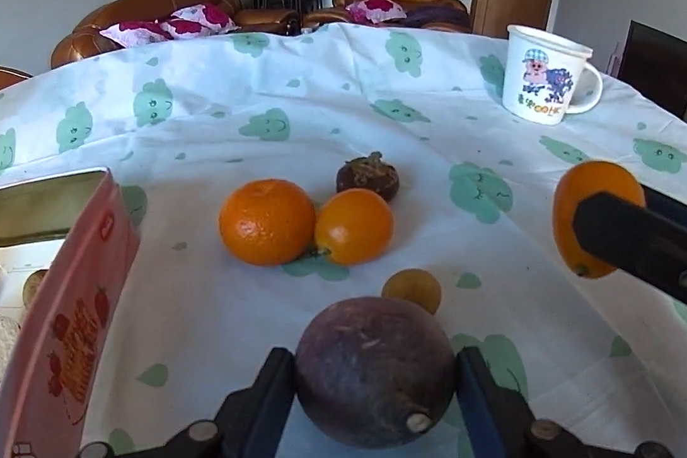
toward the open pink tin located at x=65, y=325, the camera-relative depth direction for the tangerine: closer
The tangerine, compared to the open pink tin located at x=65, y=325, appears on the right side in the image.
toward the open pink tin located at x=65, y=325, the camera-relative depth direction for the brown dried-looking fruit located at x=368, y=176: closer
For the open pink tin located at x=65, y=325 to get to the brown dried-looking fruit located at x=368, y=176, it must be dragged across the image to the right.
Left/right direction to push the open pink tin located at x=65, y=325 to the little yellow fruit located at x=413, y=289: right.
